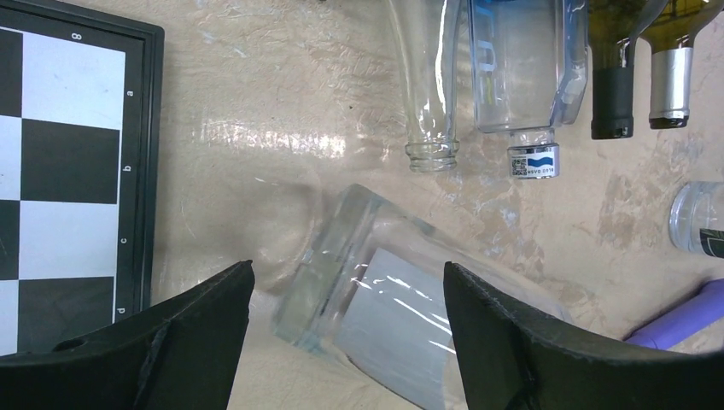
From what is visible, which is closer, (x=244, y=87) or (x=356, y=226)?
(x=244, y=87)

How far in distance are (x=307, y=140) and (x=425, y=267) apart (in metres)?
0.129

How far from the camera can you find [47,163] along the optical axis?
0.162 m

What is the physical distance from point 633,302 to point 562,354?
0.494 m

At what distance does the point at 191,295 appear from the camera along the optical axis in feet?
0.342

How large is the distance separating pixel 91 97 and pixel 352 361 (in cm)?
22.3

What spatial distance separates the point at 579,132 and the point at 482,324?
13.12 inches

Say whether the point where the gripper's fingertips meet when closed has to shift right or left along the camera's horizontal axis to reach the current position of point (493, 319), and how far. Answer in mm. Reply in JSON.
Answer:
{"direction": "right", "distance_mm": 39}

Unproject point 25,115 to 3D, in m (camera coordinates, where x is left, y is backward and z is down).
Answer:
(0.148, -0.156, -0.040)

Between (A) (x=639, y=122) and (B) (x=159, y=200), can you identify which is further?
(A) (x=639, y=122)

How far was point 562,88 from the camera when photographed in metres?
0.236

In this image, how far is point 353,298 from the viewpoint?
0.256 meters

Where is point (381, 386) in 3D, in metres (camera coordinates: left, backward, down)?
(-0.011, -0.288, 0.141)

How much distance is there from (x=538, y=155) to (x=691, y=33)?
0.712 ft

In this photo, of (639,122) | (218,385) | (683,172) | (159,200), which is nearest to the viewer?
(218,385)

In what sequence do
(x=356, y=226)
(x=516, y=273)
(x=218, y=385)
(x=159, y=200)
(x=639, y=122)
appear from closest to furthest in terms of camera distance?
(x=218, y=385), (x=159, y=200), (x=356, y=226), (x=516, y=273), (x=639, y=122)

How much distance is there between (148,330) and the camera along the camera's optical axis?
0.081m

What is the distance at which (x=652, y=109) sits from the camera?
340mm

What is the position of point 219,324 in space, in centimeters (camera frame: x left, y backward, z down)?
(4.5, -11.1, 3.5)

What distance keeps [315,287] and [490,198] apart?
6.63 inches

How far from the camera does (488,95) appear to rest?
0.843ft

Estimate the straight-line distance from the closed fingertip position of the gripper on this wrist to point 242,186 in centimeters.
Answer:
10.6

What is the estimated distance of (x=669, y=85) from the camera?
32.7 centimetres

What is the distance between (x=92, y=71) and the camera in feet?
0.542

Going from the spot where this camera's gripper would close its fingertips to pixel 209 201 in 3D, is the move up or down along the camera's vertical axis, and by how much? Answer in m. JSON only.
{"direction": "up", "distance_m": 0.028}

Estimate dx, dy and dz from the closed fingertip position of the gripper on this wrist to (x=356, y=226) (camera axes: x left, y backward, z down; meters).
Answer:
(0.000, -0.110, -0.011)

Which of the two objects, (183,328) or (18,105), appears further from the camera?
(18,105)
